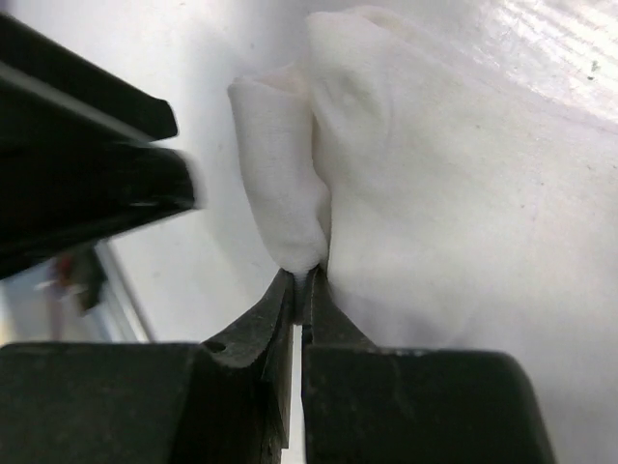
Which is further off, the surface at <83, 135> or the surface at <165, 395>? The surface at <83, 135>.
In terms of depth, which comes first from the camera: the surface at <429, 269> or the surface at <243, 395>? The surface at <243, 395>.
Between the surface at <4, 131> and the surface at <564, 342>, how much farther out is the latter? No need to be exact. 3 centimeters.
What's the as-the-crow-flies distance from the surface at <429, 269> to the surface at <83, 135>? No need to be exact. 10 centimeters.
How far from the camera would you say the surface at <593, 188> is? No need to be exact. 9 centimeters.
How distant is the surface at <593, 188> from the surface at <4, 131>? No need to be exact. 13 centimeters.
